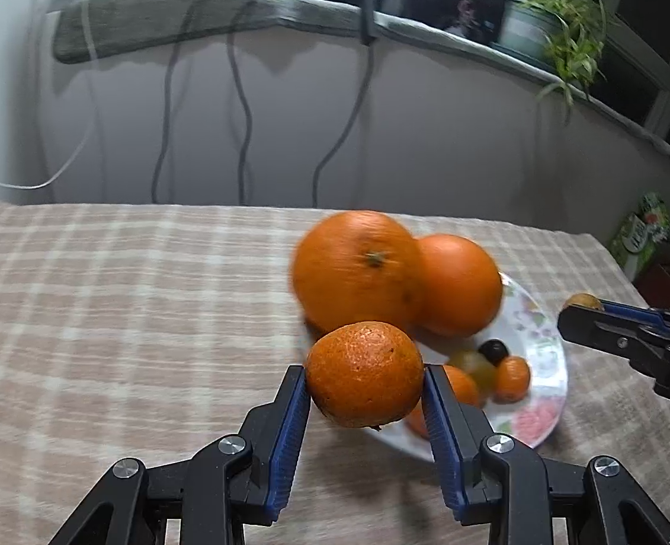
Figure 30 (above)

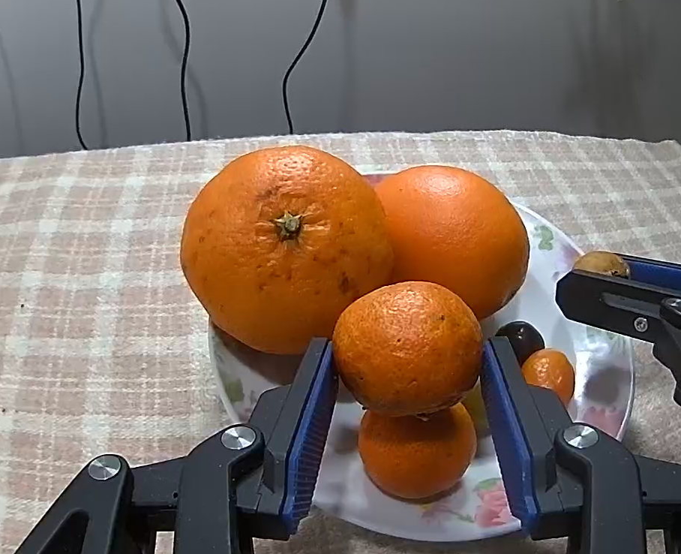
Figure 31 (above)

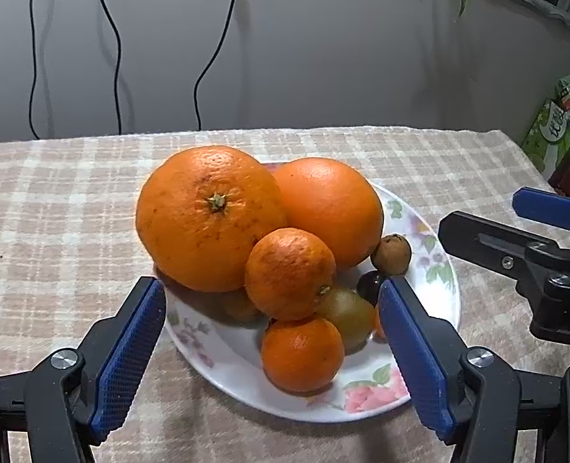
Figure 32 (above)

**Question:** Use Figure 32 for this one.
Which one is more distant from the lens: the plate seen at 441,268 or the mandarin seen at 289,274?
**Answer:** The plate

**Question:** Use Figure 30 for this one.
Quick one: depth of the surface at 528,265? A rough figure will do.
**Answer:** 14 in

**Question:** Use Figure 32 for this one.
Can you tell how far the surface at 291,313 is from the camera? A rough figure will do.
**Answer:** 6 in

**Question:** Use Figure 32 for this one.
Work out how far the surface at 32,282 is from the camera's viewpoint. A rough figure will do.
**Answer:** 8 in

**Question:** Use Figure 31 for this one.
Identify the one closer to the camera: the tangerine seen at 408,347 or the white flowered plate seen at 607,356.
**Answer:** The tangerine

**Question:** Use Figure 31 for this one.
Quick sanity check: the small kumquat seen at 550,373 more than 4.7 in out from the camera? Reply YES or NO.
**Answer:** YES

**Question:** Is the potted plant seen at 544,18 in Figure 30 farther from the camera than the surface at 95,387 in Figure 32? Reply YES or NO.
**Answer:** YES

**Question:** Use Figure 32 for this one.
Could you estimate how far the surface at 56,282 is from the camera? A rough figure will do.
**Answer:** 8 in

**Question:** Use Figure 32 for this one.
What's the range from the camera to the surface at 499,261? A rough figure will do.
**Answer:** 5 in

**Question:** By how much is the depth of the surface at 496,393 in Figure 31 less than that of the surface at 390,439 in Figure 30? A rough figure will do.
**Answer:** 2 in

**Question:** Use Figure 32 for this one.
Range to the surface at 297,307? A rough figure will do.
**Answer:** 6 in

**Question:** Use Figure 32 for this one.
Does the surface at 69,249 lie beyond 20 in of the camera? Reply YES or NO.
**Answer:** NO

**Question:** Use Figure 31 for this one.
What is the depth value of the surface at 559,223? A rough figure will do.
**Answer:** 11 in

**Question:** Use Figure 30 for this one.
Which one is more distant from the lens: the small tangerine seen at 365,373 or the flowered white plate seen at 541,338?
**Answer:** The flowered white plate

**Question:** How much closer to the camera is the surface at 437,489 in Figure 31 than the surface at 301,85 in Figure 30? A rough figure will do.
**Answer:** 12 in

